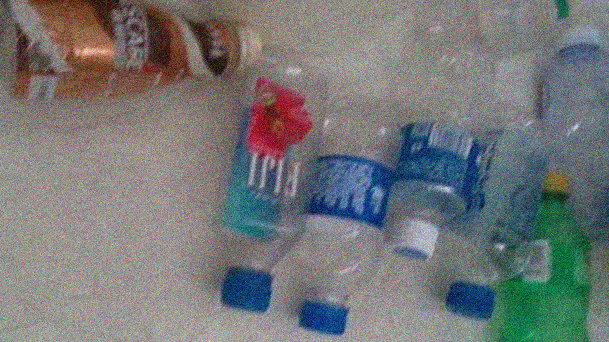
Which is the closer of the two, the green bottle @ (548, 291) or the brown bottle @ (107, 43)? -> The brown bottle.
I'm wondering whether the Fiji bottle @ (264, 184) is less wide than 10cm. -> Yep.
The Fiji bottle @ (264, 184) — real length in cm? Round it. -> 16cm.
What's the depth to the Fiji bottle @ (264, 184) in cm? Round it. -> 34cm.
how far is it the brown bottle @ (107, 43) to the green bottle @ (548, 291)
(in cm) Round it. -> 35cm.
